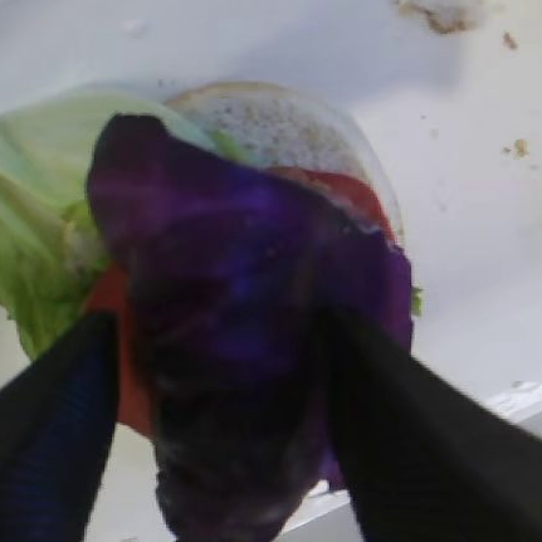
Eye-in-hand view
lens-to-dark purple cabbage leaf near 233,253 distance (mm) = 103
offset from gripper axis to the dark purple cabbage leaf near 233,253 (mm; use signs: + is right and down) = +1, -26
